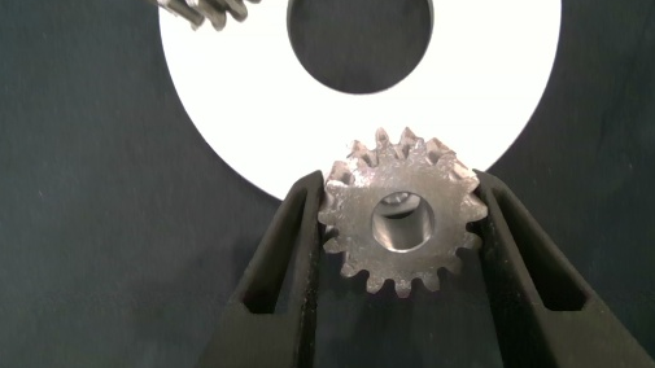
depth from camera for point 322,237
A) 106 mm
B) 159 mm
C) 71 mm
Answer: A
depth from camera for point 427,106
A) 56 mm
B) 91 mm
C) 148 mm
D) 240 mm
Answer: C
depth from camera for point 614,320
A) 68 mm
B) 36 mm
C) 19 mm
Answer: A
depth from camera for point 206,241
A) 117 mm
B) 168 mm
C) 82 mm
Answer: B
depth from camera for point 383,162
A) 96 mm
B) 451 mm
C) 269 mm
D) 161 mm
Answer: A
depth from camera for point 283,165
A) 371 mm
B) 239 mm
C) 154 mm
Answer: C
